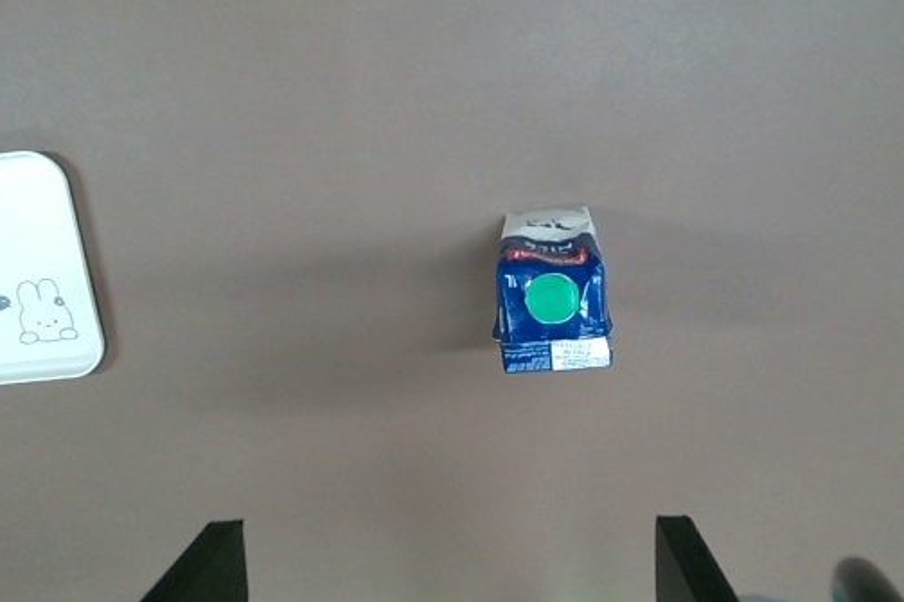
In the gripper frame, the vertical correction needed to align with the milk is 1.4 cm up.
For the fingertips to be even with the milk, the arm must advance 28.8 cm.
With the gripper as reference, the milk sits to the right.
